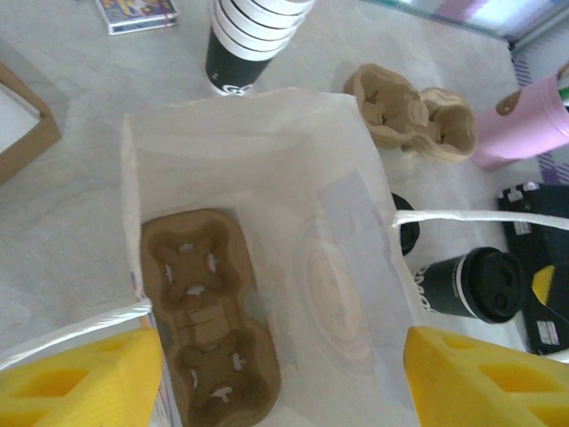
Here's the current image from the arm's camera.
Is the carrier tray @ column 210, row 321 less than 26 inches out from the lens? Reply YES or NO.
YES
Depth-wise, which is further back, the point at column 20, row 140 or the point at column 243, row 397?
the point at column 243, row 397
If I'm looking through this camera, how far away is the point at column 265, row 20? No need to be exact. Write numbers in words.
twelve inches
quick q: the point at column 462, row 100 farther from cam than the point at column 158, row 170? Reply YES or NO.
YES
